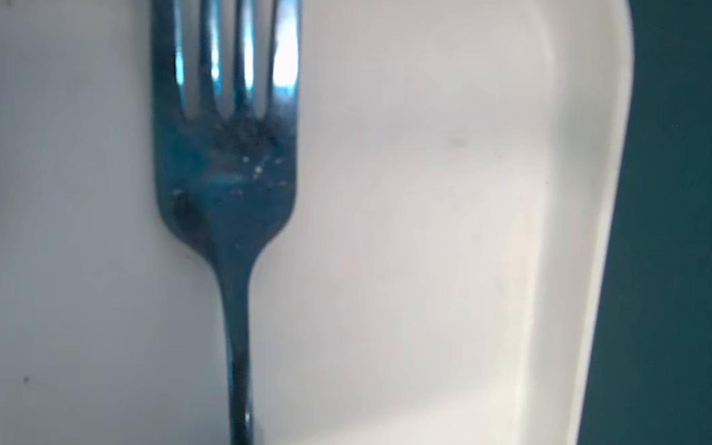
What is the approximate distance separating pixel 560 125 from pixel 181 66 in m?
0.090

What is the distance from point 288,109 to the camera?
0.076 m

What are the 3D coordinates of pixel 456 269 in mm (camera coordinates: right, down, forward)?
(22, 11, 119)

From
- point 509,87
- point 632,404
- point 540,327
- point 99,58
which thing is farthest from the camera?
point 632,404

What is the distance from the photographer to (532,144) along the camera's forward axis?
0.385 ft

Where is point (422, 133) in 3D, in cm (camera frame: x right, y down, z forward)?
(1.3, -1.8, 10.1)

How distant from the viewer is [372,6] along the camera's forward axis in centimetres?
8.5

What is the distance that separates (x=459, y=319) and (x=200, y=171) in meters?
0.080

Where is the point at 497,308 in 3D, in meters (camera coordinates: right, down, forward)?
(0.034, 0.021, 0.130)

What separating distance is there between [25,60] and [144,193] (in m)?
0.026

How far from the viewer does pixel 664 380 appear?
0.633 feet

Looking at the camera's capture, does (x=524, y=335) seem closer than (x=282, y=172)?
No

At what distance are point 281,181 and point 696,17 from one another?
0.129 meters

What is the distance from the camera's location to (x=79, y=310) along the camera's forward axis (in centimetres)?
7.0

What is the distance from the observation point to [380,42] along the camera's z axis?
8.9 centimetres

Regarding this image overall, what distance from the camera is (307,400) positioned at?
10.4 centimetres

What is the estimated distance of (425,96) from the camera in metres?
0.099

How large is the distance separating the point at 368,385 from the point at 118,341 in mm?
61

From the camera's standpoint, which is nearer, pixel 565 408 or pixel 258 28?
pixel 258 28

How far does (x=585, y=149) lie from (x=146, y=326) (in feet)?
0.363

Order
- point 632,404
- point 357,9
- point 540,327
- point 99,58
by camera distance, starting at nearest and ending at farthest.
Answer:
1. point 99,58
2. point 357,9
3. point 540,327
4. point 632,404

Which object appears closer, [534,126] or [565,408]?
[534,126]

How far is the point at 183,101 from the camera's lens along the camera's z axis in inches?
2.64
